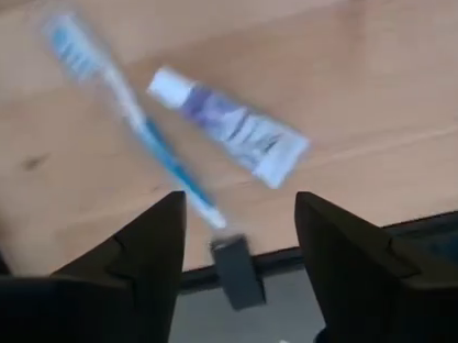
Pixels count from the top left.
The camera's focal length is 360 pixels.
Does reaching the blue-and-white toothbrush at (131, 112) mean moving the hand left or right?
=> left
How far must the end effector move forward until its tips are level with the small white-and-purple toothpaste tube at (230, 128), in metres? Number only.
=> 0.116
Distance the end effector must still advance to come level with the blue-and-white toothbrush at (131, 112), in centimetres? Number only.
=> 12.4
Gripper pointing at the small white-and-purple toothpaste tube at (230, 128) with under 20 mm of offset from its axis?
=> yes
